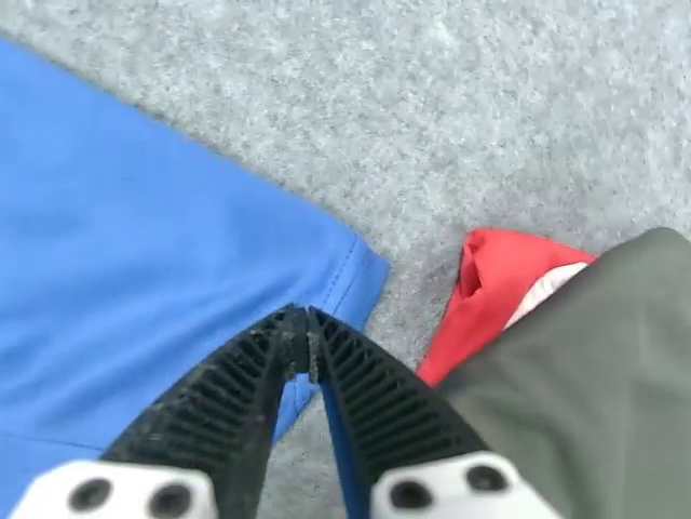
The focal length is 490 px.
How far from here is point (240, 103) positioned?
0.20m

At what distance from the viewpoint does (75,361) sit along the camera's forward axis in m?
0.21

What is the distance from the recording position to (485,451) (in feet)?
0.28

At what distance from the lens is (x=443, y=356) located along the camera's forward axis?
22.3cm

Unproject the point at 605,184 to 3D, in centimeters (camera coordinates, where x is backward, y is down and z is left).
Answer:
(-24.9, -3.5, -13.4)

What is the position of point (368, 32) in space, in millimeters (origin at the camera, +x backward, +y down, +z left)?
(-209, -94, -12)

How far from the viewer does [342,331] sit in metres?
0.12

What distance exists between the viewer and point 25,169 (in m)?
0.19

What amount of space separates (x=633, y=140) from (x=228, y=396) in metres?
0.24

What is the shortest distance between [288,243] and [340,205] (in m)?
0.03

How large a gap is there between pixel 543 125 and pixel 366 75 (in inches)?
3.55

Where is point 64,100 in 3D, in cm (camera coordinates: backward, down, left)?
(-18.8, -5.9, 10.5)

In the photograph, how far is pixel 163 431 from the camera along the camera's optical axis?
88 mm

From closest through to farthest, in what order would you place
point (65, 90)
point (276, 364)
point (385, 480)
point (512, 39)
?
1. point (385, 480)
2. point (276, 364)
3. point (65, 90)
4. point (512, 39)

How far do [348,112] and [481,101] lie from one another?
63 millimetres

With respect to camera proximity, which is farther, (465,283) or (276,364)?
(465,283)

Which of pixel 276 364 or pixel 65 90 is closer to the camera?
pixel 276 364

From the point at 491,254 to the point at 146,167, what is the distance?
0.15m

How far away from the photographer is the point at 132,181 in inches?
7.84

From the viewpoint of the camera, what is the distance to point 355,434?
0.09 metres

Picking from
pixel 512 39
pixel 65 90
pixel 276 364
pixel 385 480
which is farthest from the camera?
pixel 512 39

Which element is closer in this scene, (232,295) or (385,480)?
(385,480)

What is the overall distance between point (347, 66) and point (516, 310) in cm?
13.0
